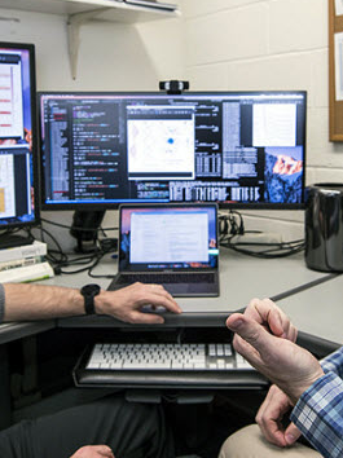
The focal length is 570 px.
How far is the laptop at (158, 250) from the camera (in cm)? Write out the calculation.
Endpoints: (117, 250), (219, 250)
Physical size ≈ 30.5 cm
Apparent size = 219 - 117 = 102 px
Depth = focal length · physical size / apparent size = 570 · 30.5 / 102 = 170.4 cm
